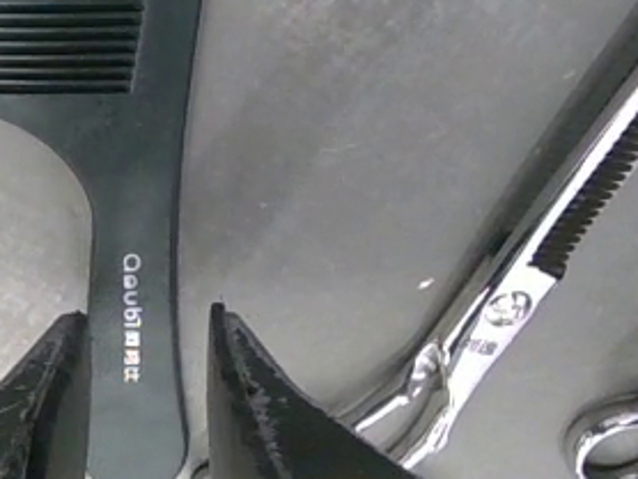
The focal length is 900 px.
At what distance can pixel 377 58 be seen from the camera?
134 millimetres

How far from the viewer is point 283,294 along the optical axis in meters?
0.16

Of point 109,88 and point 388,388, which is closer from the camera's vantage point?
point 109,88

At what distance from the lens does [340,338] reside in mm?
169

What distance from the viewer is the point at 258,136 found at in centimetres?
13.9

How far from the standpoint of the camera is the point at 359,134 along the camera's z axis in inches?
5.60

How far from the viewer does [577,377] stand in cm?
18.6

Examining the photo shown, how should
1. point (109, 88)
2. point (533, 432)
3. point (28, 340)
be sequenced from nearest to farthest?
point (109, 88) < point (28, 340) < point (533, 432)

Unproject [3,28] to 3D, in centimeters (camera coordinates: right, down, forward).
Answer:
(-4.4, -3.0, 12.0)

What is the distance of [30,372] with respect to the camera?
0.11 meters

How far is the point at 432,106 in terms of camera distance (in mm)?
142

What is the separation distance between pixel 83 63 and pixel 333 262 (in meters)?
0.06

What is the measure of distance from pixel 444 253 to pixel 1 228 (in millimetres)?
75

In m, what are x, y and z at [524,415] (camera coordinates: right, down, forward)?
(0.040, 0.035, 0.191)

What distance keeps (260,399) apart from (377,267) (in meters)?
0.06

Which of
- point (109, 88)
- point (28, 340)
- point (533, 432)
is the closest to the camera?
point (109, 88)

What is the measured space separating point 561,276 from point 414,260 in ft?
0.08

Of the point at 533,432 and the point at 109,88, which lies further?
the point at 533,432

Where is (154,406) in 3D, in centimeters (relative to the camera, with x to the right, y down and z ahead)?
(-3.1, 3.2, 17.1)

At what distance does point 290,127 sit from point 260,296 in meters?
0.04

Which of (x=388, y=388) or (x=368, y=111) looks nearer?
(x=368, y=111)

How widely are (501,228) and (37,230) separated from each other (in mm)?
78

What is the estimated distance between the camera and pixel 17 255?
0.476 ft
